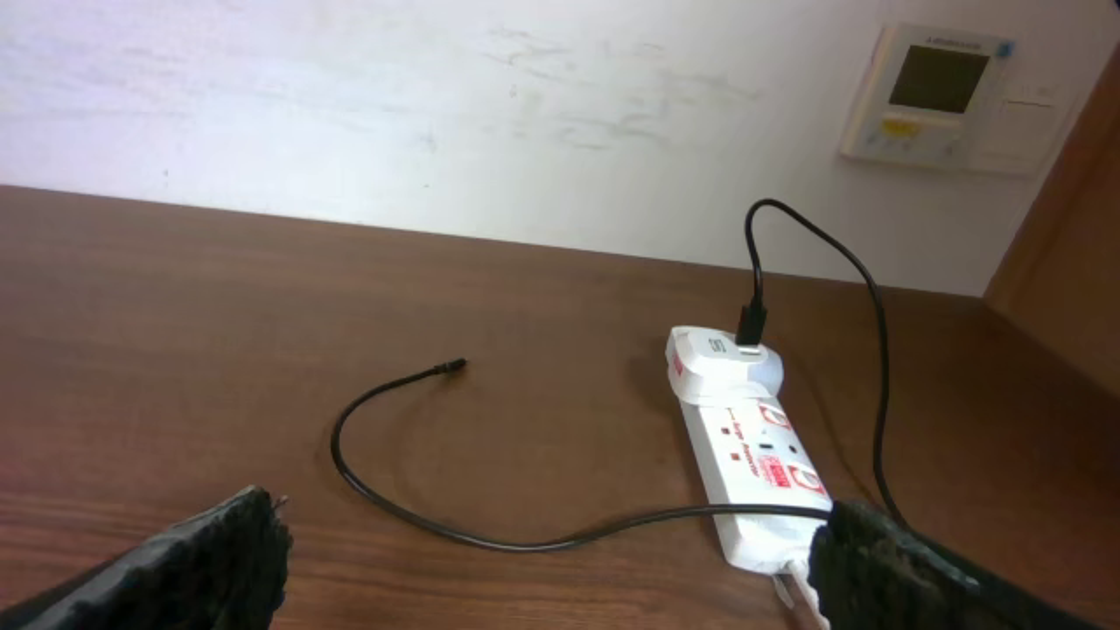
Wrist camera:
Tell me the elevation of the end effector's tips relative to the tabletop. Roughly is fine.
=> The drop is 7 inches.
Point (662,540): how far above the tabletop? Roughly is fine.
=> Its height is 0 inches.
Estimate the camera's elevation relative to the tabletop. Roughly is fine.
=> It's 10 inches up.
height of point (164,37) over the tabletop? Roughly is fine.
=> It's 6 inches up.
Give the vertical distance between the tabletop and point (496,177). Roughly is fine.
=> Its height is 3 inches.
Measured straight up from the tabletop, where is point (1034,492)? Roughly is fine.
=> It's 0 inches up.
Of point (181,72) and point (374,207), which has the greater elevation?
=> It's point (181,72).
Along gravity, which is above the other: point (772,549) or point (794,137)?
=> Point (794,137) is higher.
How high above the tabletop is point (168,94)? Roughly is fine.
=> It's 4 inches up.
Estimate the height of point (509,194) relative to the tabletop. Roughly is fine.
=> It's 2 inches up.
